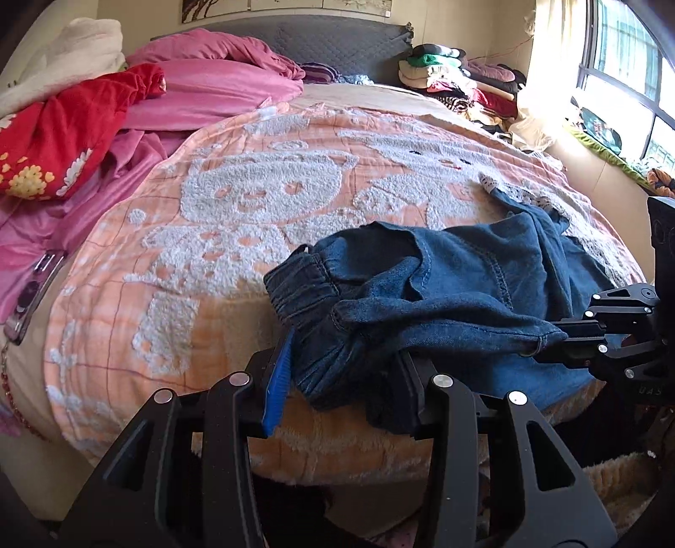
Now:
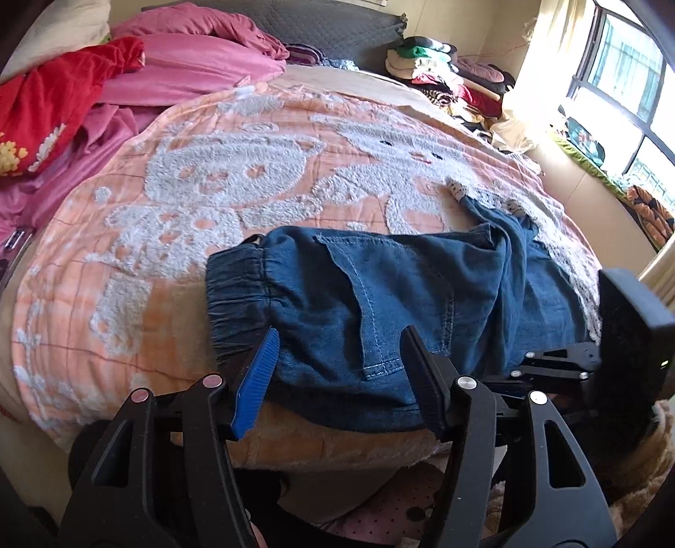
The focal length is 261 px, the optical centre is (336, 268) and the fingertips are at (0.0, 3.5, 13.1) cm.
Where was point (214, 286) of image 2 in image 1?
[286, 298]
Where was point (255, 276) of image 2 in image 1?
[320, 279]
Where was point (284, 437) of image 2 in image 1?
[345, 450]
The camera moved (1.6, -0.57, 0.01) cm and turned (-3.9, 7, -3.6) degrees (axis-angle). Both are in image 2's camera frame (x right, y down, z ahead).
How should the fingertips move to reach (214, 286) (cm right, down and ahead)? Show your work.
Match in image 1: (286, 298)
Lens distortion: too large to triangulate
Depth by eye ≈ 14.8 cm
Right of the camera ≈ -7.5 cm
Down from the camera ≈ 1.1 cm
Offset = (right, down, depth) − fingertips = (-7.5, 1.1, 14.8) − (0.0, 3.5, 13.1) = (-7.5, -2.4, 1.7) cm
Between the fingers? no
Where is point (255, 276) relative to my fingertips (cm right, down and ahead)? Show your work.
Match in image 1: (320, 279)
Lens distortion: too large to triangulate
Depth by eye ≈ 15.0 cm
Right of the camera ≈ -4.9 cm
Down from the camera ≈ 0.5 cm
Offset = (right, down, depth) − fingertips = (-4.9, 0.5, 15.0) − (0.0, 3.5, 13.1) = (-4.9, -3.0, 1.9) cm
Between the fingers? no
